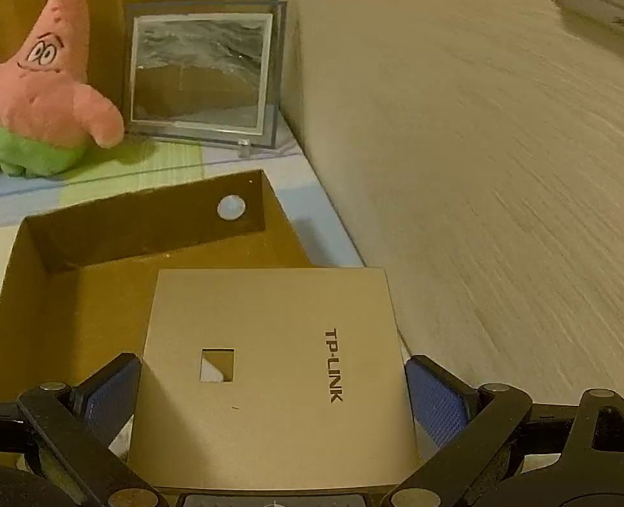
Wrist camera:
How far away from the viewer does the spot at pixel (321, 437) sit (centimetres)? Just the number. 12.5
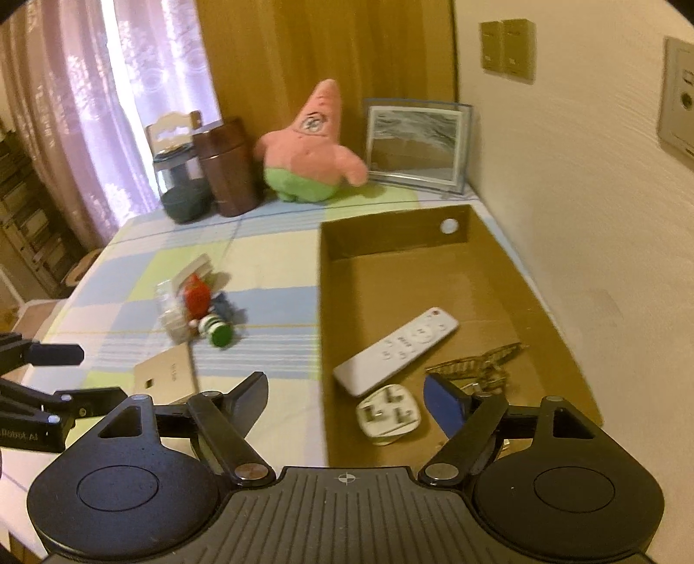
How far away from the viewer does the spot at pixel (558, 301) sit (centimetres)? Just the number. 33.4
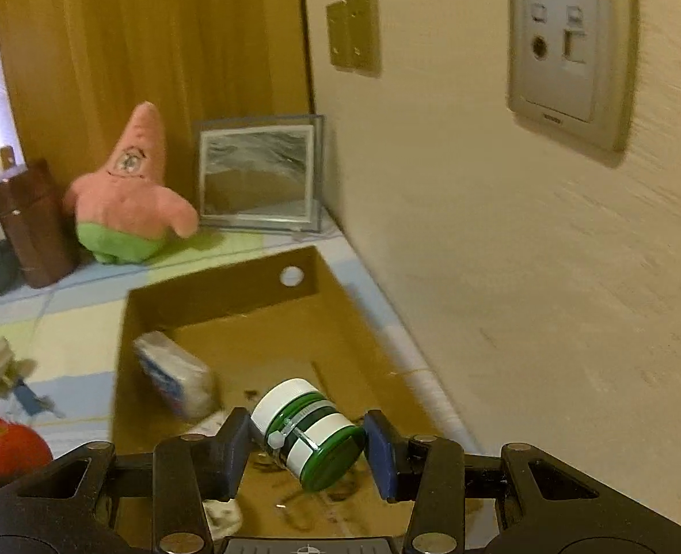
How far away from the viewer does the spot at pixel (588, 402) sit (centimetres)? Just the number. 19.6
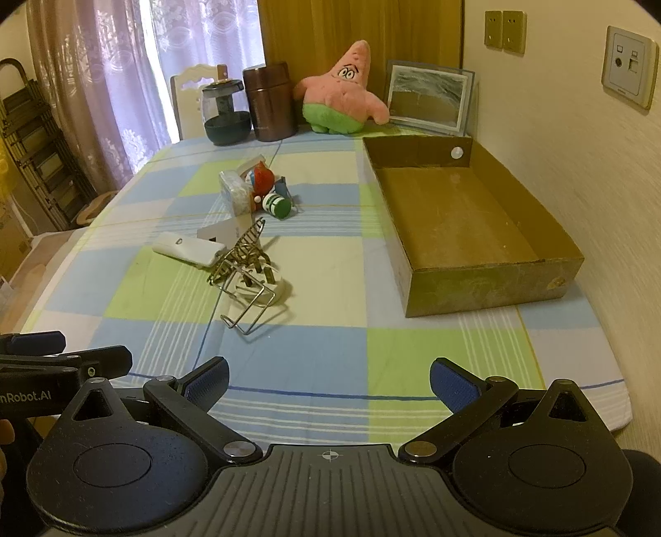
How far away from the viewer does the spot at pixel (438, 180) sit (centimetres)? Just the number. 48.8
